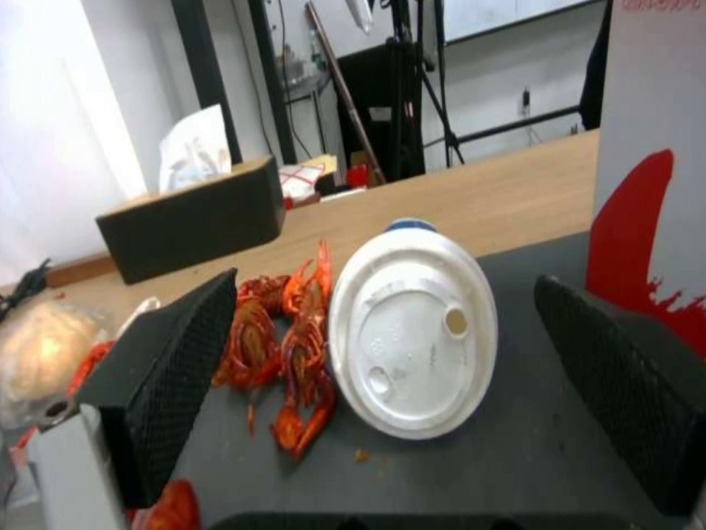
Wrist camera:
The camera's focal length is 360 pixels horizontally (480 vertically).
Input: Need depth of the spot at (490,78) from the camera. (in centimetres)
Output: 242 centimetres.
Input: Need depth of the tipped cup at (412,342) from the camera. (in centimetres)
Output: 18 centimetres.
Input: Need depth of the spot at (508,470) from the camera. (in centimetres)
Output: 18 centimetres.
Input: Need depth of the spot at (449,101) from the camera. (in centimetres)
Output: 247 centimetres.
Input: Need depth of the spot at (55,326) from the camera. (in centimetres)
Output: 32 centimetres.
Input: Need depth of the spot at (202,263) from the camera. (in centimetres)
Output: 51 centimetres.
